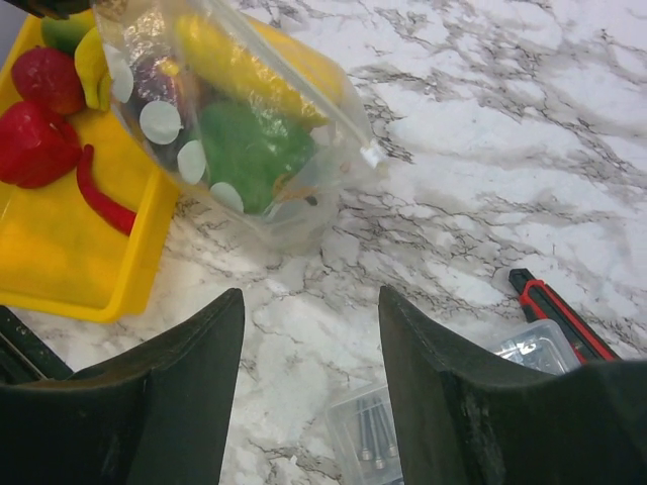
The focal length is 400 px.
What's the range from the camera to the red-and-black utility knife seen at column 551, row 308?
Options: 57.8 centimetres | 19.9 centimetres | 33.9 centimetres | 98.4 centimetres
33.9 centimetres
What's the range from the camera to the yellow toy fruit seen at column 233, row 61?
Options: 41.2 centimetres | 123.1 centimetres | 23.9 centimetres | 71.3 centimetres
23.9 centimetres
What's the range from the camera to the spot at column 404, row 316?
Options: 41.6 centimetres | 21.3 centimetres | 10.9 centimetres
10.9 centimetres
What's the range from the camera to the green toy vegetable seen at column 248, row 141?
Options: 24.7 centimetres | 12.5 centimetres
24.7 centimetres
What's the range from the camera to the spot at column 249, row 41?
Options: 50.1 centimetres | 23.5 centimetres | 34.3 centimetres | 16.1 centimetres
23.5 centimetres
